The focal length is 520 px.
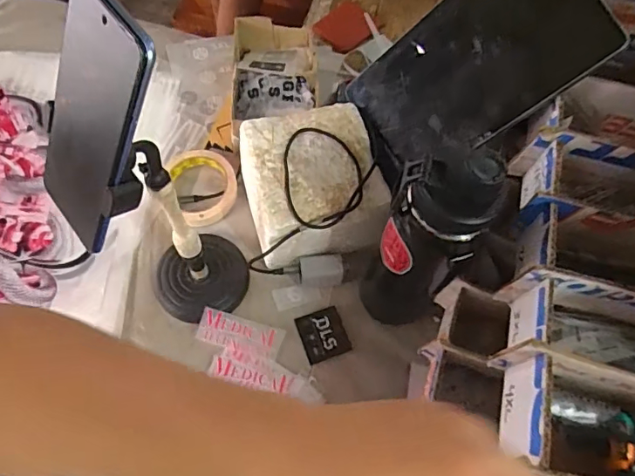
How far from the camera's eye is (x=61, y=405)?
262mm

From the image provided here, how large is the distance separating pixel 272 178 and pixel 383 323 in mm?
209

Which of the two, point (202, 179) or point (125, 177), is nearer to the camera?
point (125, 177)

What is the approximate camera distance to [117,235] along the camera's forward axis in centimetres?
62.5

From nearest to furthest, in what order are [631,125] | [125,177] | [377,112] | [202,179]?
1. [125,177]
2. [631,125]
3. [377,112]
4. [202,179]

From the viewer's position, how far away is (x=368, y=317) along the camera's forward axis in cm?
59.9

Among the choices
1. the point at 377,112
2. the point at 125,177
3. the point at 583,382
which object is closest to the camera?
the point at 125,177

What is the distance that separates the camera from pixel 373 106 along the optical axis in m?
0.586

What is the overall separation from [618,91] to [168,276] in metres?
0.488

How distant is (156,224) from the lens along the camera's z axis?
2.110 ft

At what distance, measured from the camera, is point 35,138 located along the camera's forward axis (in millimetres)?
679

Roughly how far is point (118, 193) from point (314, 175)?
258 mm

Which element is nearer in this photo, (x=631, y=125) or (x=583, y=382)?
(x=583, y=382)

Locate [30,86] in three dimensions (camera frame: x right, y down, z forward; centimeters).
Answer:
(-41.4, -21.9, 73.2)

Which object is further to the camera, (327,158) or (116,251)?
(116,251)

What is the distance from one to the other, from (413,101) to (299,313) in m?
0.268

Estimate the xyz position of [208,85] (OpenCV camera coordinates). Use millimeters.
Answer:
(-158, -222, 747)

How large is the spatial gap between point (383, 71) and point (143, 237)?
348 mm

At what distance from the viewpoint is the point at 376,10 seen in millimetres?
878

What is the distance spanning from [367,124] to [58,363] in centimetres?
41.4

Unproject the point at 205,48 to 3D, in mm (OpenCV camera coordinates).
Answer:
(-168, -285, 769)

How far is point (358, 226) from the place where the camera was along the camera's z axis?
1.875 feet

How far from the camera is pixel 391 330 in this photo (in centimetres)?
59.4
